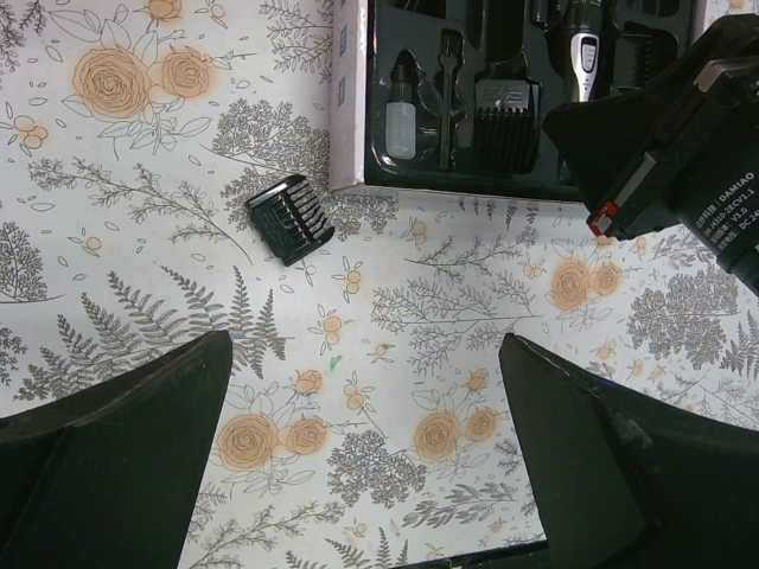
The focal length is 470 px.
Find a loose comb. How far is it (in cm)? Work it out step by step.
Pixel: (292, 217)
Endpoints: (271, 186), (310, 252)
Size in pixels = √((310 - 271)² + (252 - 186)²) = 77 px
Physical size ≈ 4.8 cm
Distance from the camera = focal length · physical size / size in pixels = 470 · 4.8 / 77 = 29.3 cm
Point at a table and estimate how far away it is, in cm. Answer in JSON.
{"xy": [119, 142], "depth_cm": 27.0}
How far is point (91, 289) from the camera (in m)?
0.274
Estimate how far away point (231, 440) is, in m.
0.313
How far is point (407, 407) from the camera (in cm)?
35.7
